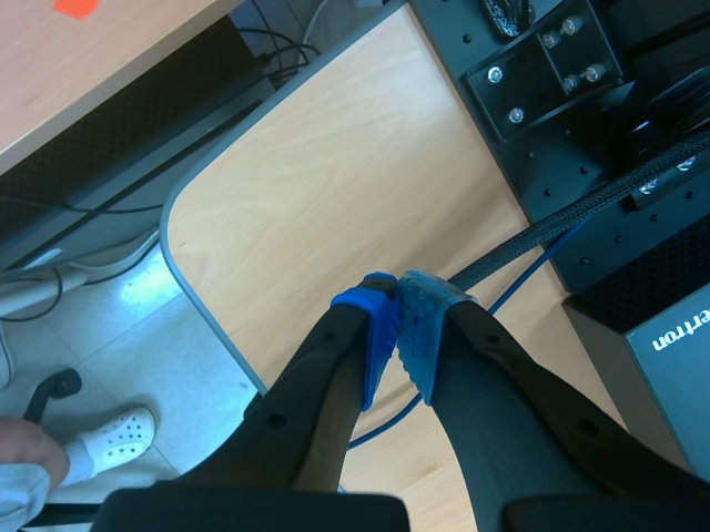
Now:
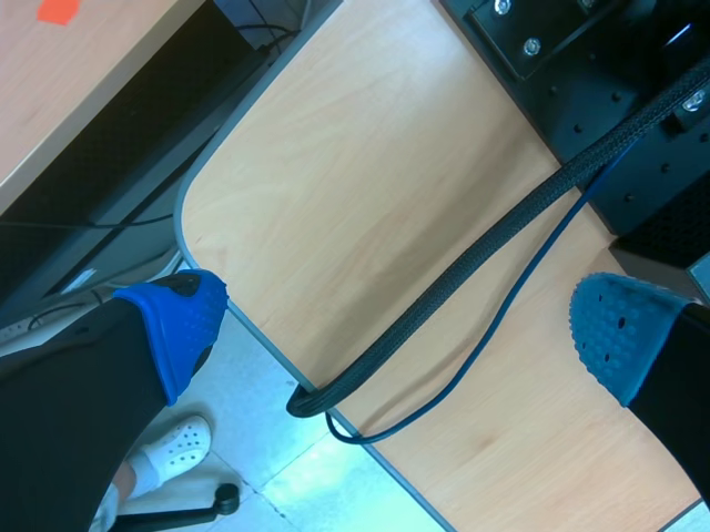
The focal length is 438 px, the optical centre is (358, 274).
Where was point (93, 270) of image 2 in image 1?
[60, 250]
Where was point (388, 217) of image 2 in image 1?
[366, 248]
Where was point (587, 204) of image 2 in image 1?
[548, 261]
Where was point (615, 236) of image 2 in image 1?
[568, 293]
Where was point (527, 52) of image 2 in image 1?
[511, 119]
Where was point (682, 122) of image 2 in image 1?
[637, 202]
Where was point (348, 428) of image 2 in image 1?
hidden
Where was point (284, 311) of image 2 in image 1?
[255, 324]
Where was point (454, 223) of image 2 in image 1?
[426, 262]
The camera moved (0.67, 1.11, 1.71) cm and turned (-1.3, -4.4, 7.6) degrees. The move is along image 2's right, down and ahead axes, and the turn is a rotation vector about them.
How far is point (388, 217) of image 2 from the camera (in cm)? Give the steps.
Match in image 1: (366, 248)
Lens distortion: small
Without the rotation = (366, 248) rotated by (1.3, 4.4, -7.6) degrees = (396, 235)
Parallax in y = 235 - 217 = 18 px
Pixels from centre = 235 - 274 = -39 px
Depth = (focal length * move down - pixels from centre * move ahead) / parallax = (438 * 1.11 - (-39) * 1.71) / 18 = (486.18 - (-66.69)) / 18 = 552.87 / 18 = 30.7 cm
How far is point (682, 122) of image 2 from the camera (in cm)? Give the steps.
Match in image 1: (637, 202)
Lens distortion: small
Without the rotation = (637, 202) rotated by (1.3, 4.4, -7.6) degrees = (675, 147)
Parallax in y = 147 - 122 = 25 px
Pixels from centre = 147 - 274 = -127 px
Depth = (focal length * move down - pixels from centre * move ahead) / parallax = (438 * 1.11 - (-127) * 1.71) / 25 = (486.18 - (-217.17)) / 25 = 703.35 / 25 = 28.1 cm
